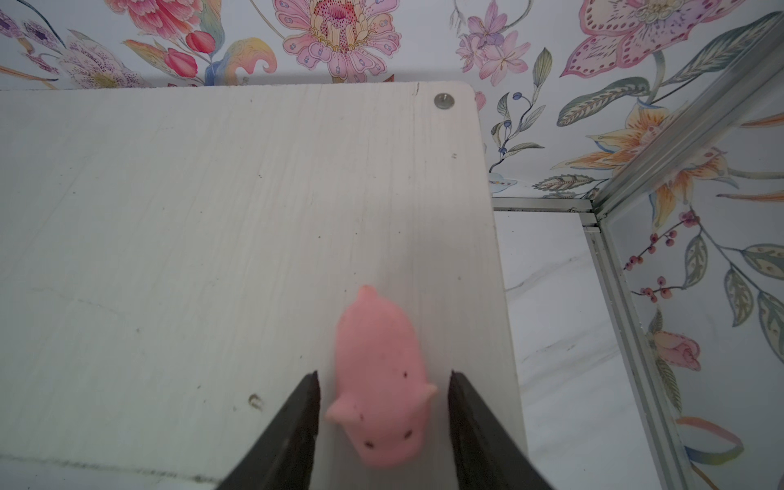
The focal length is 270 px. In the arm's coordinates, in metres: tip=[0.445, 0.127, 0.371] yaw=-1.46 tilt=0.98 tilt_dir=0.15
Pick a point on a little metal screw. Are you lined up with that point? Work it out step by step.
Little metal screw: at (444, 101)
Where the gripper would land if lowered straight down: (380, 387)
Error right in the image ≈ 0.042 m
Error up in the image ≈ 0.147 m
Image right, in the arm's axes = (cos(yaw), sin(yaw)) = (cos(-1.46), sin(-1.46)) = (0.111, -0.994)
Image up, in the arm's axes = (-sin(yaw), cos(yaw)) = (0.994, 0.111)
Move = error right * image right + error up * image up = 0.042 * (0.111, -0.994) + 0.147 * (0.994, 0.111) = (0.151, -0.025) m
Goal = tip + move = (0.445, 0.127) + (0.151, -0.025) = (0.596, 0.102) m
Distance to move = sqrt(0.151^2 + (-0.025)^2) = 0.153 m
Lined up (within 0.02 m)? 0.153 >= 0.02, so no
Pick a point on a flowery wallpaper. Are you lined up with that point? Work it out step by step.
Flowery wallpaper: at (335, 37)
Where the gripper would land if lowered straight down: (380, 387)
Error right in the image ≈ -0.057 m
Error up in the image ≈ 0.369 m
Image right, in the arm's axes = (cos(yaw), sin(yaw)) = (cos(-1.46), sin(-1.46)) = (0.111, -0.994)
Image up, in the arm's axes = (-sin(yaw), cos(yaw)) = (0.994, 0.111)
Move = error right * image right + error up * image up = -0.057 * (0.111, -0.994) + 0.369 * (0.994, 0.111) = (0.360, 0.098) m
Goal = tip + move = (0.445, 0.127) + (0.360, 0.098) = (0.805, 0.225) m
Distance to move = sqrt(0.360^2 + 0.098^2) = 0.373 m
Lined up (within 0.02 m)? 0.373 >= 0.02, so no
